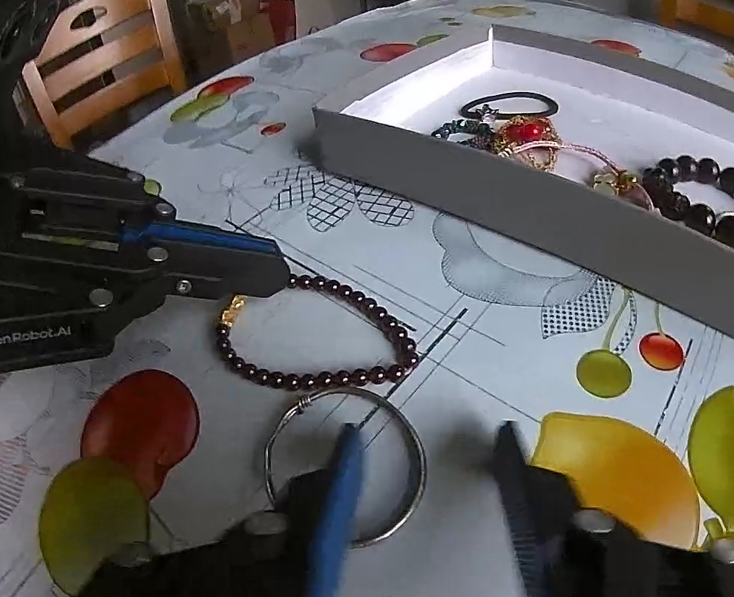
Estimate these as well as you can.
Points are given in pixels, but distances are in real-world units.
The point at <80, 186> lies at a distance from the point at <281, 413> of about 114 mm.
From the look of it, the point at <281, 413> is 143 mm from the camera.
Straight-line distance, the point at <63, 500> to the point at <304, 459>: 98 mm.
